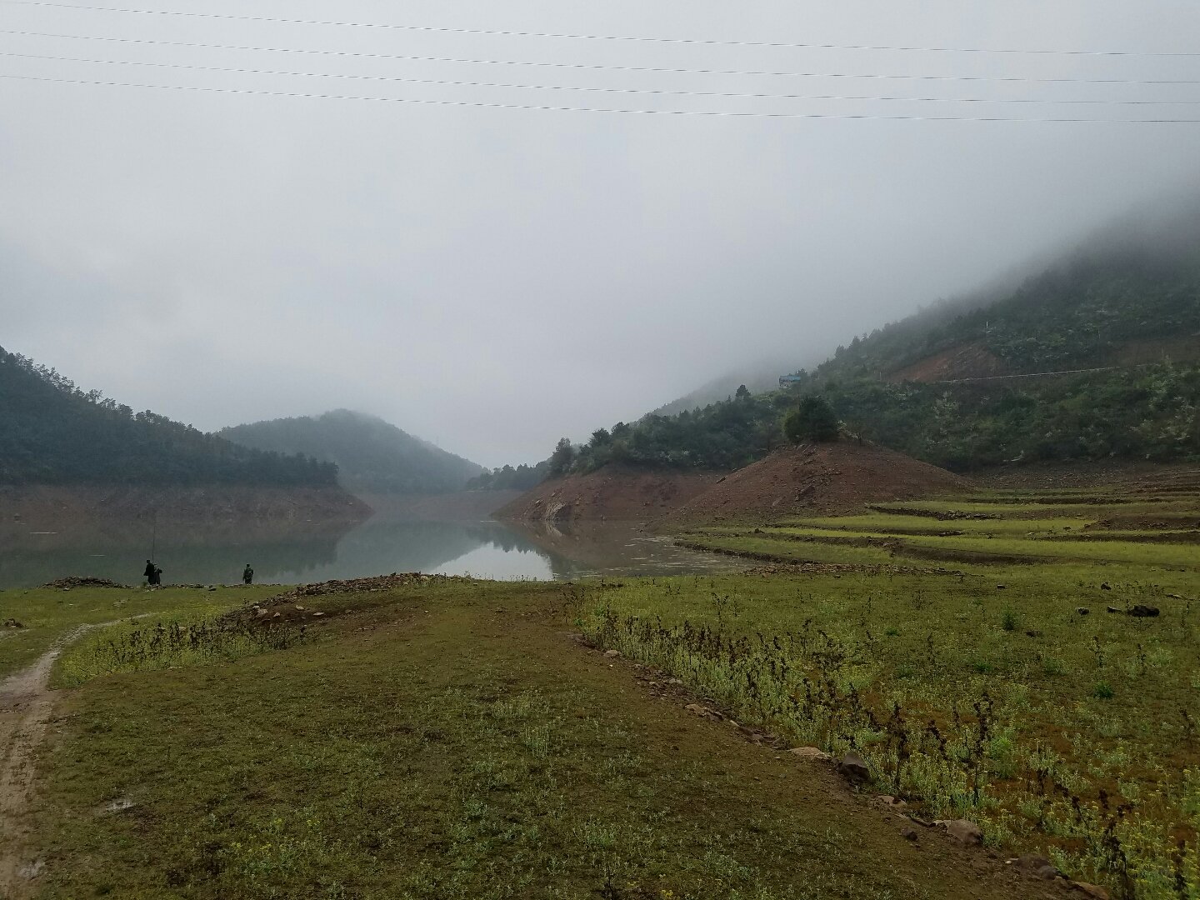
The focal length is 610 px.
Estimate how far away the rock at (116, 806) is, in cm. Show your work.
Edge pixels: (102, 810), (134, 802)
Real size ~ 34.4 cm
Size in the image = sqrt((134 - 102)**2 + (810 - 802)**2) = 33 px
Depth = focal length * real size / size in the image = 610 * 34.4 / 33 = 635.9 cm
